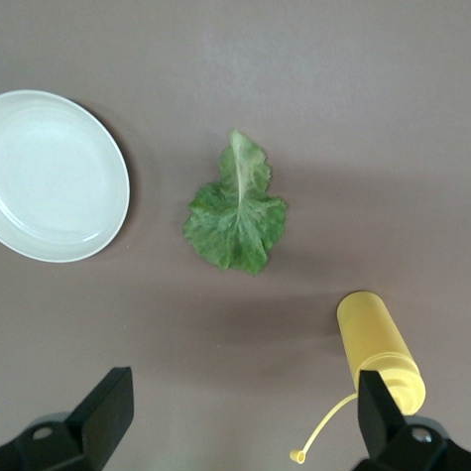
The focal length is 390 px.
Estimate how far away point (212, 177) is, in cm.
46.2
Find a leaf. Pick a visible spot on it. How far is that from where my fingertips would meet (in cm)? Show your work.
Where the fingertips would meet: pixel (249, 379), depth ≈ 16.4 cm
Leaf: pixel (234, 225), depth ≈ 46.2 cm
Forward = object depth - fingertip depth = 46.2 - 16.4 = 29.8 cm
Right of the fingertips ≈ -3.8 cm
Down from the fingertips ≈ -7.7 cm
Straight-line distance = √(forward² + right² + down²) = √(29.8² + (-3.8)² + (-7.7)²) = 31.0 cm
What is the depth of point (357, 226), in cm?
47.5
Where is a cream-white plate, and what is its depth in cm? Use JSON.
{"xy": [42, 173], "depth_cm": 45.6}
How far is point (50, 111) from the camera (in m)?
0.427
